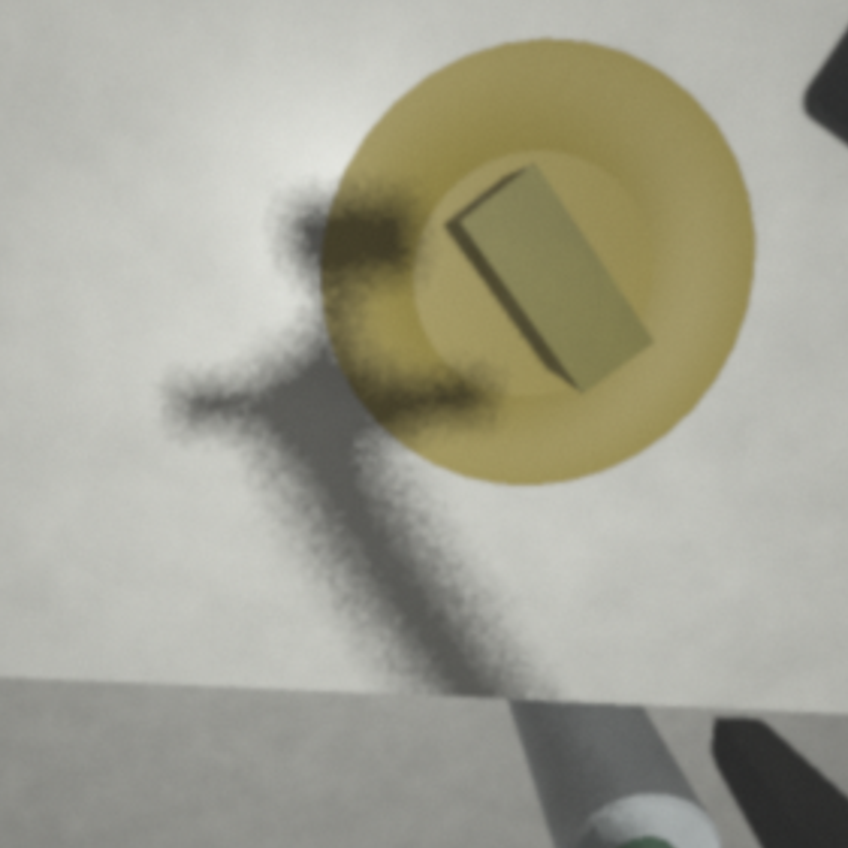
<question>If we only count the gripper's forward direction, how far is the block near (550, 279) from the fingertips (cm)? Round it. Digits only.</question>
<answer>18</answer>
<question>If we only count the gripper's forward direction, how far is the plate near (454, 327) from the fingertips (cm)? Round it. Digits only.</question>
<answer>24</answer>
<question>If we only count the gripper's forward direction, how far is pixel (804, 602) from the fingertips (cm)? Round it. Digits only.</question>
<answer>25</answer>
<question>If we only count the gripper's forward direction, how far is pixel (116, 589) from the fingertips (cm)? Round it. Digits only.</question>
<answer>23</answer>
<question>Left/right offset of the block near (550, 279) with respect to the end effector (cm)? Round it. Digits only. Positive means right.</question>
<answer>+7</answer>
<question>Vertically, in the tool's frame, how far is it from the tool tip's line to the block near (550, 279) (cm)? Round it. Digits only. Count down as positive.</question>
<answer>-4</answer>
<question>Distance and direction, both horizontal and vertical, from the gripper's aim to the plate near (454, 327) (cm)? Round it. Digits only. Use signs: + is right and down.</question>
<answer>(+4, -2)</answer>
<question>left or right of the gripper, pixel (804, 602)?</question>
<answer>right</answer>
